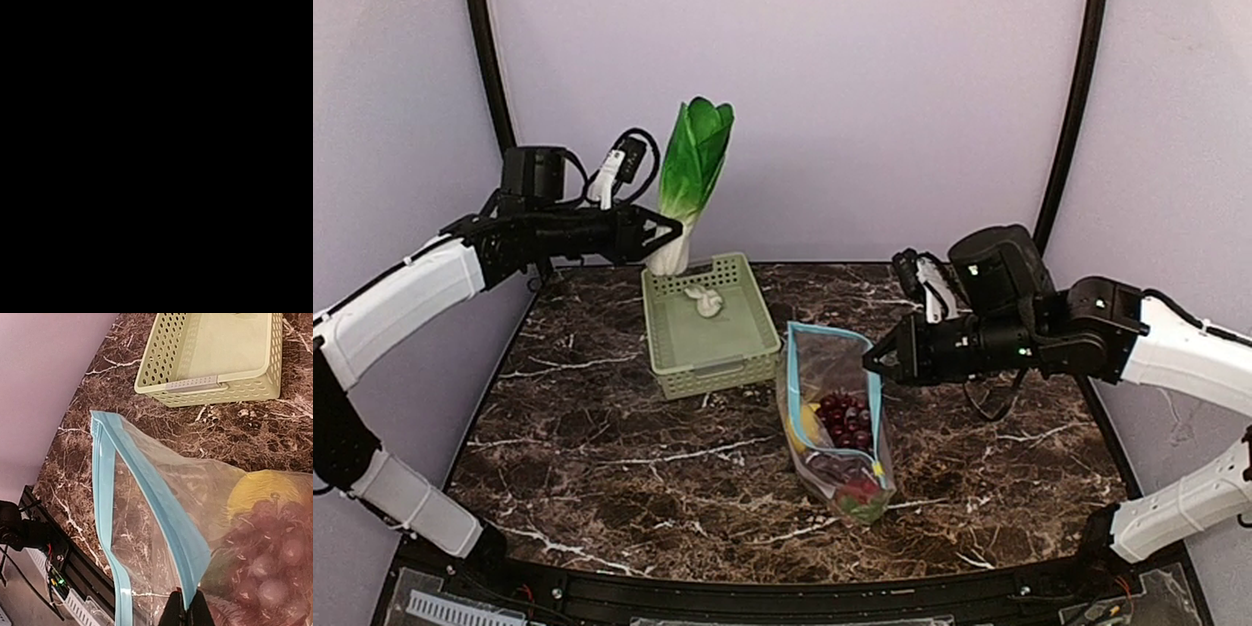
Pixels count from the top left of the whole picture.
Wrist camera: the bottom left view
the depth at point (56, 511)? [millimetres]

I'd estimate 603 mm.

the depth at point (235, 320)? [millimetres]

I'd estimate 425 mm.

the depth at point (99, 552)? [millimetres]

I'd estimate 480 mm.

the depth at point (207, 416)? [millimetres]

I'd estimate 412 mm.

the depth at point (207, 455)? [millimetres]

I'd estimate 394 mm.

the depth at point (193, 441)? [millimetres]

I'd estimate 418 mm.

